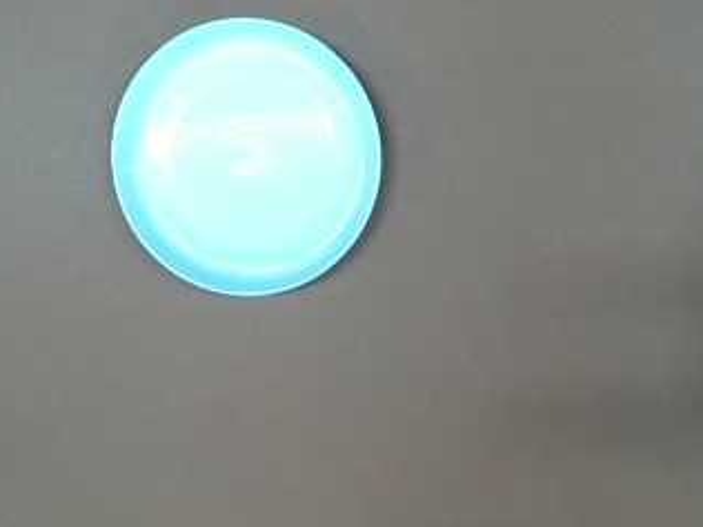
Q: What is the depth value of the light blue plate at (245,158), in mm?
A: 601 mm
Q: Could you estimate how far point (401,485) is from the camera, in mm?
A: 617 mm
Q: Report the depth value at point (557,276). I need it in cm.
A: 59.3 cm
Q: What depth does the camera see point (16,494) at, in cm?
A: 64.6 cm
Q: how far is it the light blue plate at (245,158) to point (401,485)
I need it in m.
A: 0.257 m
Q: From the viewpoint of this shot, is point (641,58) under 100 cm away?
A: yes
